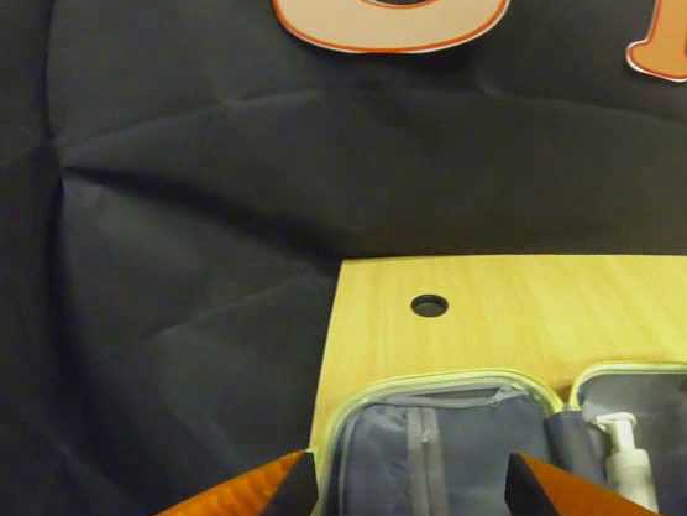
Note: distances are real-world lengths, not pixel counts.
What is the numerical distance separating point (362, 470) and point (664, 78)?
650 mm

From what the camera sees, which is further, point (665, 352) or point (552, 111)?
point (552, 111)

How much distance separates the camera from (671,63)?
0.341m

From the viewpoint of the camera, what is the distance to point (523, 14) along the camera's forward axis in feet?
1.287

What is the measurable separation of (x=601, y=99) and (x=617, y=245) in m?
0.312

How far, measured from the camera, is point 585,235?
0.590 m

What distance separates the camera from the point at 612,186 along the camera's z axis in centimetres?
52.2

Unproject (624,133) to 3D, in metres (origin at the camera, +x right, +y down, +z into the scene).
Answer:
(0.402, -0.230, 0.455)

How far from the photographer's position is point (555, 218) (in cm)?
58.3

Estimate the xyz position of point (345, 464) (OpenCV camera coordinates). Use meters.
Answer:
(-0.004, 0.176, 0.262)

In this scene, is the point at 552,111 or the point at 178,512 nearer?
the point at 178,512

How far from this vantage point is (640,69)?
1.227ft

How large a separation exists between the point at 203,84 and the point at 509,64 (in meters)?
0.419

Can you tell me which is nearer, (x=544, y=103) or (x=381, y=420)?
(x=381, y=420)

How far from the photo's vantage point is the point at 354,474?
0.253 m

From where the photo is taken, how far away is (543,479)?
0.335ft

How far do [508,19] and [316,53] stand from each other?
0.841ft

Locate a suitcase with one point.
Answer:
(685, 458)
